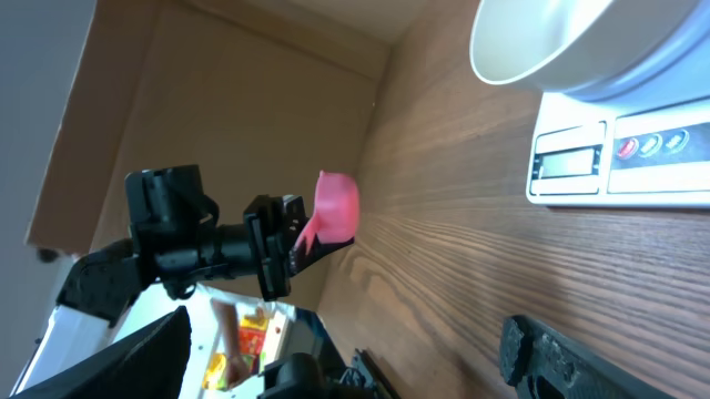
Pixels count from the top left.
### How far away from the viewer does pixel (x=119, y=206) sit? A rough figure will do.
Around 90 cm

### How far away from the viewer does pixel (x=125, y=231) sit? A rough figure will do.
Around 90 cm

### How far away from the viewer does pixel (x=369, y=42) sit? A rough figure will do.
Around 102 cm

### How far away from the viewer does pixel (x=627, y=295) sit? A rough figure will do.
Around 23 cm

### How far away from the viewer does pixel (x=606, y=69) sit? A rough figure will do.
Around 23 cm

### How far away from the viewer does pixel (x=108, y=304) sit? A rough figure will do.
Around 34 cm

